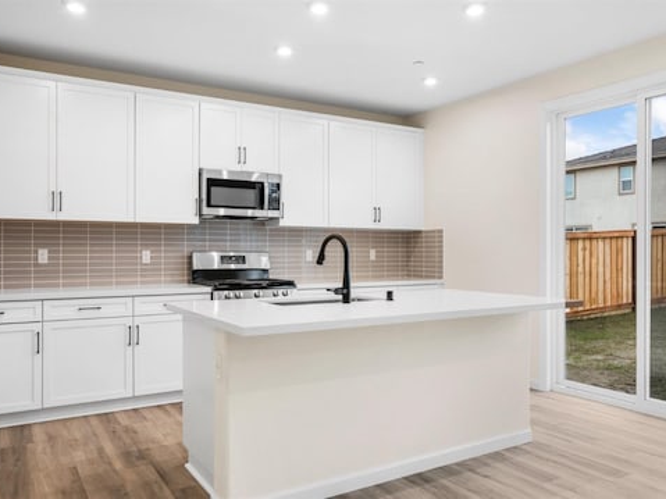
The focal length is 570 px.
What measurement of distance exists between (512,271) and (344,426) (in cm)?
267

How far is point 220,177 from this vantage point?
4.61 m

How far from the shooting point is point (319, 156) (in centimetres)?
520

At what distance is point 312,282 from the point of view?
5.47m

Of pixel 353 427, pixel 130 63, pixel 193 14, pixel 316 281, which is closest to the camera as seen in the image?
pixel 353 427

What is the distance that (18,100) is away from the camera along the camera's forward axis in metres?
3.91

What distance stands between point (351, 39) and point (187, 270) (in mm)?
2363

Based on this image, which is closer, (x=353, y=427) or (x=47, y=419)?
(x=353, y=427)

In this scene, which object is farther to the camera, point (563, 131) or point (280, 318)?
point (563, 131)

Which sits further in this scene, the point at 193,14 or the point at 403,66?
the point at 403,66

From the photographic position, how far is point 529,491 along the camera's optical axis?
267 centimetres

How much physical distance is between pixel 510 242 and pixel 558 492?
256 cm

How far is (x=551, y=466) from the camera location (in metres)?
2.99

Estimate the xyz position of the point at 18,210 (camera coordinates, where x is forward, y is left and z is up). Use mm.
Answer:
(3914, 2172, 269)

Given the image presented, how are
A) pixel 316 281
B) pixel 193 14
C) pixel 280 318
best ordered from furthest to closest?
pixel 316 281, pixel 193 14, pixel 280 318

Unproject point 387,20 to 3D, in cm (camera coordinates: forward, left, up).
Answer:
(353, -34, 143)

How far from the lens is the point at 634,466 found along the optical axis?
298cm

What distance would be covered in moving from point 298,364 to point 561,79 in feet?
10.9

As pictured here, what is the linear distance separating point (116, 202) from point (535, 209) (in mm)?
3317

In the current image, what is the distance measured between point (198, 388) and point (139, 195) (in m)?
2.06

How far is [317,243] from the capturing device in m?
5.61

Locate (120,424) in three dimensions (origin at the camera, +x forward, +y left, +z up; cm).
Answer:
(376, 141, -116)

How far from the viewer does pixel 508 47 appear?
399cm
